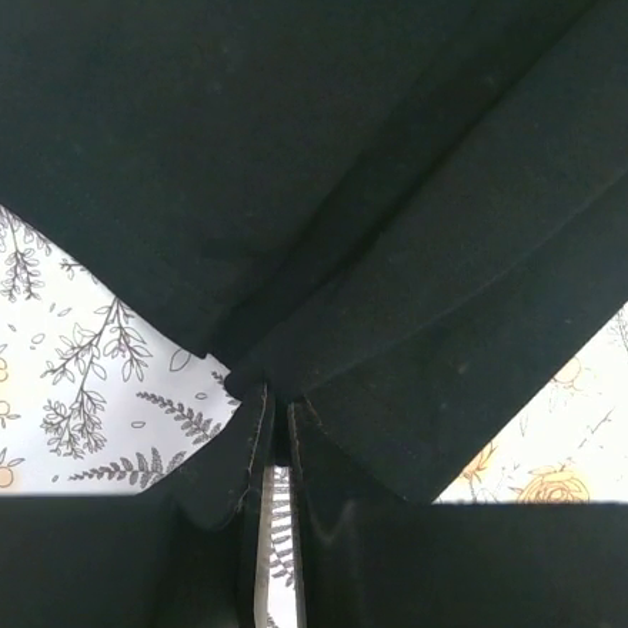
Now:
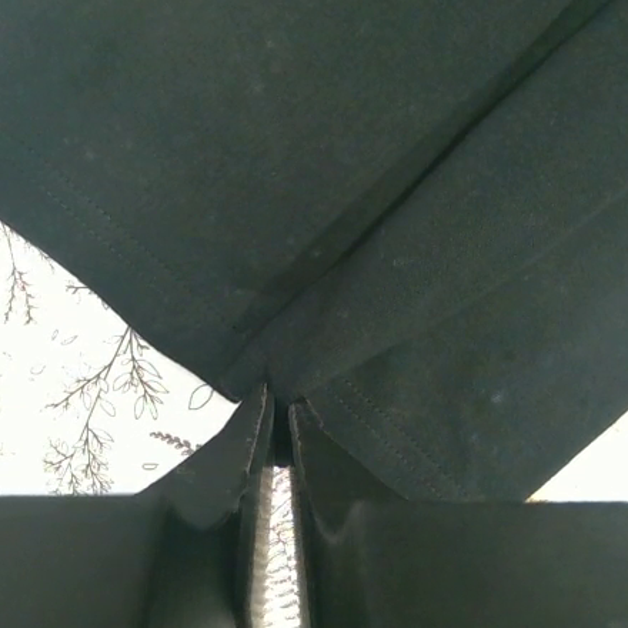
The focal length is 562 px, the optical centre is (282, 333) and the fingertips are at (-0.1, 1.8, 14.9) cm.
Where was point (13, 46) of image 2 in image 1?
[11, 60]
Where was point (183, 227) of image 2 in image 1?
[157, 208]
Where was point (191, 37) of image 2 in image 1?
[157, 47]
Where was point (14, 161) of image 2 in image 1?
[14, 156]
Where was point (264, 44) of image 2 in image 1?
[221, 51]
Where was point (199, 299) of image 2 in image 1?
[174, 268]
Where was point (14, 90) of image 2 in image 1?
[13, 96]
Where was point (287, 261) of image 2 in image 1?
[248, 232]
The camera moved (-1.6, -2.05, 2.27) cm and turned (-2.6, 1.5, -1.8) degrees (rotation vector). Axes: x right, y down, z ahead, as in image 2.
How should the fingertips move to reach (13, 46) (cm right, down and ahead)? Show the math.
Same point in image 1: (11, 60)
Lens distortion: small
Corrected for the turn = (11, 60) rotated by (2.6, -1.5, 1.8) degrees = (-5, 15)
Parallax in y = 15 - 46 = -31 px
Pixels from centre = 15 - 333 = -318 px
Depth = (focal length * move down - pixels from centre * move ahead) / parallax = (562 * (-2.05) - (-318) * 2.27) / (-31) = (-1152.1 - (-721.86)) / (-31) = -430.24 / (-31) = 13.9 cm
Right of the camera ~ -6.7 cm
Down from the camera ~ -7.3 cm
From the fingertips = (right, down, depth) - fingertips = (-6.7, -7.3, 13.9) - (-0.1, 1.8, 14.9) = (-6.6, -9.1, -1.0) cm
Between the fingers? no
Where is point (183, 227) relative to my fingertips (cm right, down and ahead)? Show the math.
Same point in image 1: (157, 208)
Lens distortion: small
Corrected for the turn = (157, 208) rotated by (2.6, -1.5, 1.8) degrees = (144, 176)
Parallax in y = 176 - 227 = -51 px
Pixels from centre = 176 - 333 = -157 px
Depth = (focal length * move down - pixels from centre * move ahead) / parallax = (562 * (-2.05) - (-157) * 2.27) / (-51) = (-1152.1 - (-356.39)) / (-51) = -795.71 / (-51) = 15.6 cm
Right of the camera = (x - centre x) * depth / focal length = (183 - 282) * 15.6 / 562 = -2.7 cm
Down from the camera = (y - centre y) * depth / focal length = (227 - 333) * 15.6 / 562 = -2.9 cm
From the fingertips = (right, down, depth) - fingertips = (-2.7, -2.9, 15.6) - (-0.1, 1.8, 14.9) = (-2.6, -4.7, 0.7) cm
Between the fingers? no
